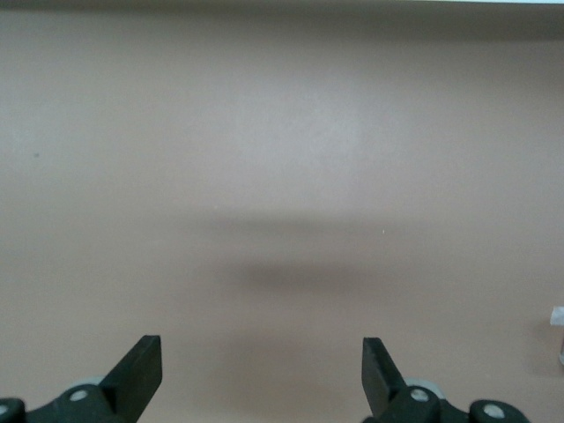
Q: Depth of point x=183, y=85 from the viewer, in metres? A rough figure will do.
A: 0.54 metres
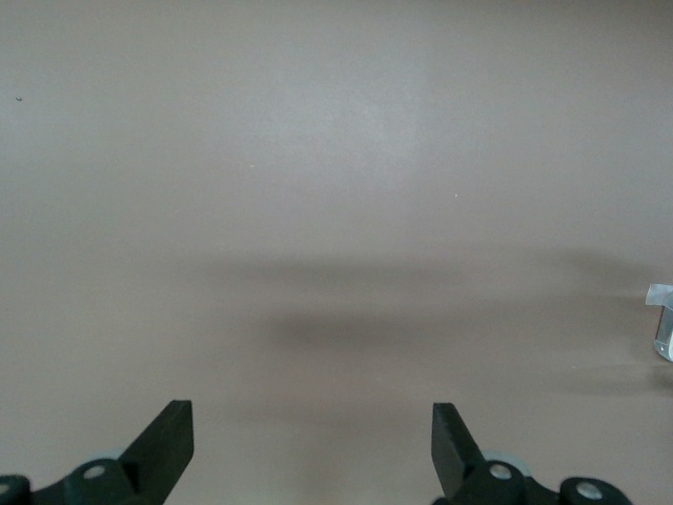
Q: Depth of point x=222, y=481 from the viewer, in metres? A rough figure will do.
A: 0.62 metres
